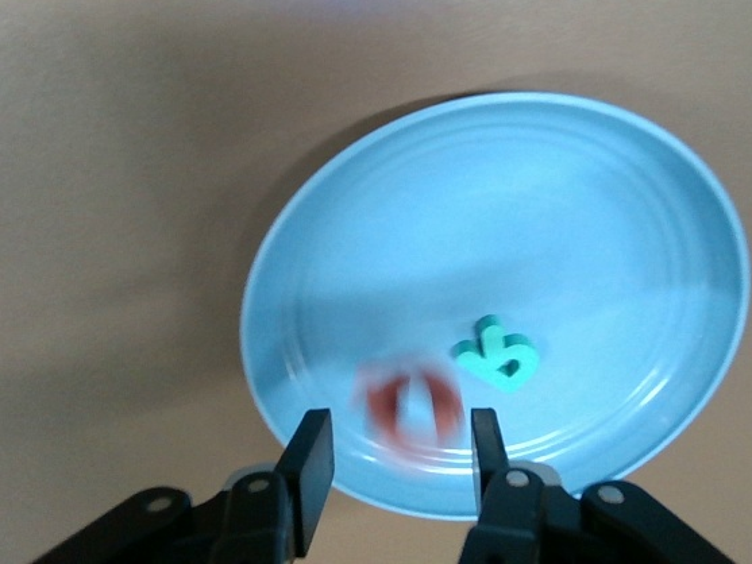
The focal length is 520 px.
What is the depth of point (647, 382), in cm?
23.7
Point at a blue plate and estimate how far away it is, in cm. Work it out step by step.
Location: (554, 213)
Endpoints: (243, 361), (745, 242)
Size in pixels = sqrt((745 - 243)^2 + (361 - 242)^2) = 516 px
Actual size: about 19.3 cm
Depth = focal length * actual size / size in pixels = 520 * 19.3 / 516 = 19.4 cm
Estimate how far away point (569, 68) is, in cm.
18.5
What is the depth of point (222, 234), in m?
0.199
